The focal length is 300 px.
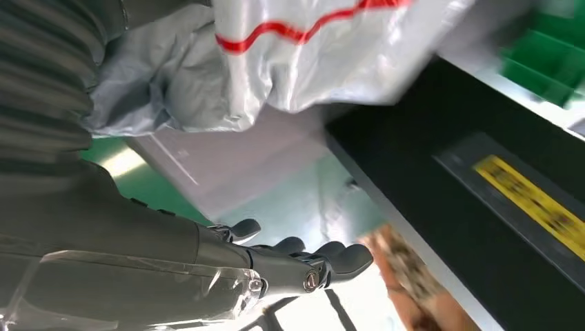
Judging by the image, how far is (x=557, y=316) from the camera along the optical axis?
16.2 cm

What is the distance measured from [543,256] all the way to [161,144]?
0.257m

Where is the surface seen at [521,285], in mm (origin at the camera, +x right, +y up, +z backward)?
(135, -69, -173)

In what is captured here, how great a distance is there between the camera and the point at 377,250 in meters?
0.983

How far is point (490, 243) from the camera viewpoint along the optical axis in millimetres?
189

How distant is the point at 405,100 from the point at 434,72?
45 millimetres

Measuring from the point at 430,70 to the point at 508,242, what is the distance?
176 millimetres

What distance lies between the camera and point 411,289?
916 mm

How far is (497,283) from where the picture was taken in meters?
0.177

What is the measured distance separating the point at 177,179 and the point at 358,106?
17.5 centimetres

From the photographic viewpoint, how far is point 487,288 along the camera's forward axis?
0.176 meters

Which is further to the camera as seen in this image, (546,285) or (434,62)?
(434,62)

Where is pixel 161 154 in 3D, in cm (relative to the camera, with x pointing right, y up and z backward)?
(-9.4, 1.1, -21.5)

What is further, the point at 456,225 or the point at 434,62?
the point at 434,62

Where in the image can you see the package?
(276, 56)

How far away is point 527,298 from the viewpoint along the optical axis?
0.169 m

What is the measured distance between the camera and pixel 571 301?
16.4 centimetres
